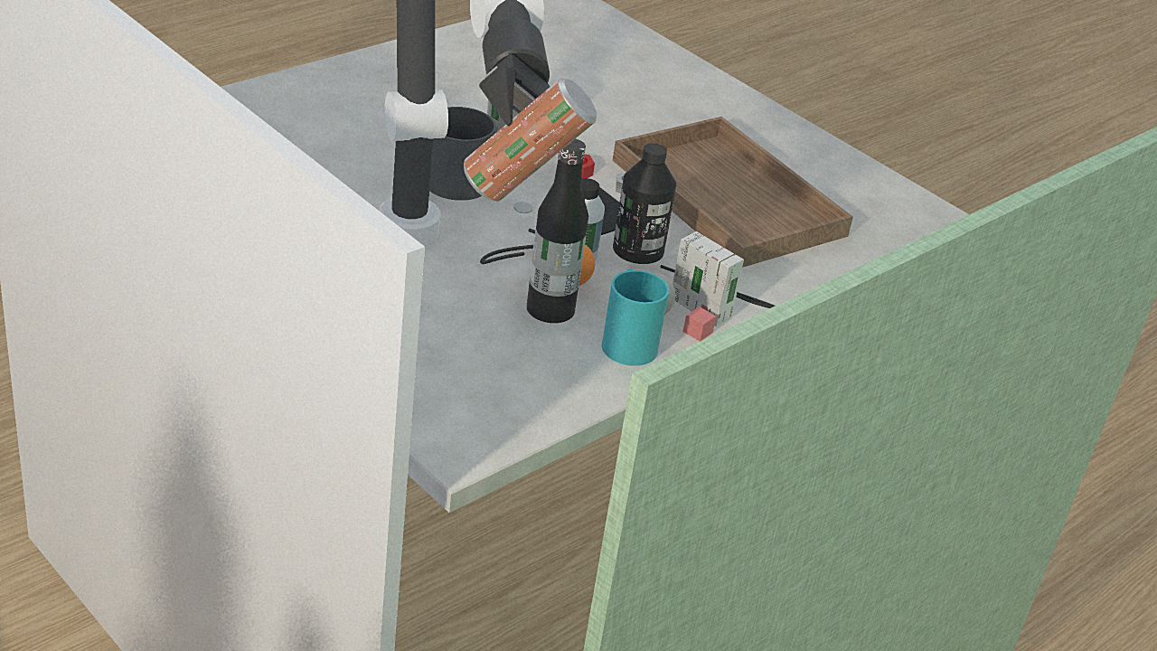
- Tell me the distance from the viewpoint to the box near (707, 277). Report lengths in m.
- I'd say 1.97 meters.
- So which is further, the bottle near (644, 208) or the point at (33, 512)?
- Probably the point at (33, 512).
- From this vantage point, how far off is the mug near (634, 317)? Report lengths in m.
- Looks like 1.86 meters.
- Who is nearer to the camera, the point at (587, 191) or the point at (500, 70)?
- Should be the point at (500, 70).
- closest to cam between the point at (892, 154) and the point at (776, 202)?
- The point at (776, 202) is closer to the camera.
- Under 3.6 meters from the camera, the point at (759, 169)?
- Yep.
